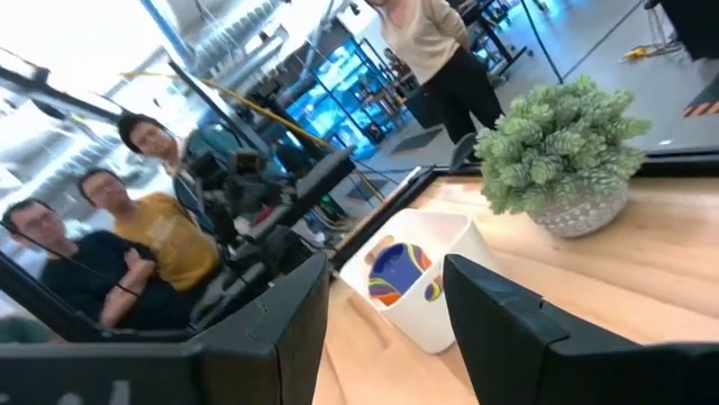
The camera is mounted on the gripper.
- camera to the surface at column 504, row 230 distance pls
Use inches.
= 18.4
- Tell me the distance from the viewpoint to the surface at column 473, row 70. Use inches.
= 74.1
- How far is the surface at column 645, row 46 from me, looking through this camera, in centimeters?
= 254.9
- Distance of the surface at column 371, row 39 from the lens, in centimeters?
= 514.2
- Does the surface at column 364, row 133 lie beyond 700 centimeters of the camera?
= no
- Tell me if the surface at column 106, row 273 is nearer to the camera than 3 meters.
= yes
